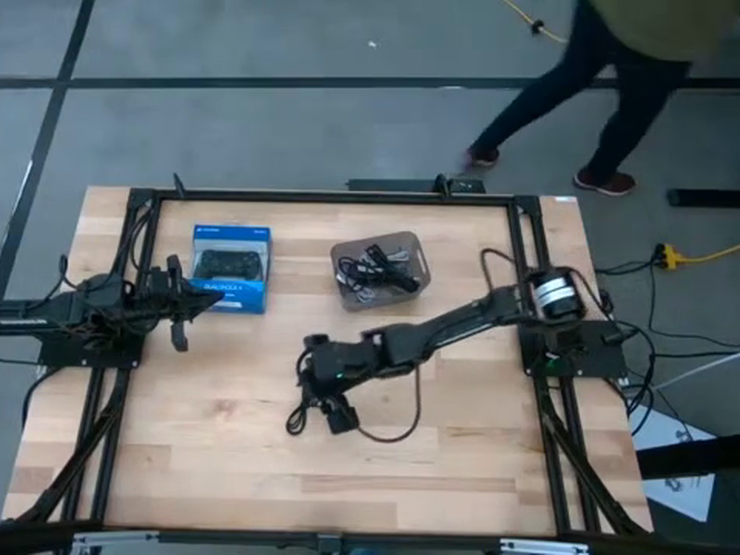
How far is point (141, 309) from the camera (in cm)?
86.3
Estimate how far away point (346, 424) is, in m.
0.858
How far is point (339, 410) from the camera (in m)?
0.864
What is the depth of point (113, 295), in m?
0.795
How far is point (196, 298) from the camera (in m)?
0.895
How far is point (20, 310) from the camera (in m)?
0.860
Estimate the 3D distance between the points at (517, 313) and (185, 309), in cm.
54.6
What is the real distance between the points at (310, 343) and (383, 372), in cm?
17.6
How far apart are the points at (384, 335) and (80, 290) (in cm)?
49.9
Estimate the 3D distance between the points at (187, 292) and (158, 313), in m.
0.064
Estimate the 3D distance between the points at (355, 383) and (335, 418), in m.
0.072
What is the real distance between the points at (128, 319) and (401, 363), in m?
0.484
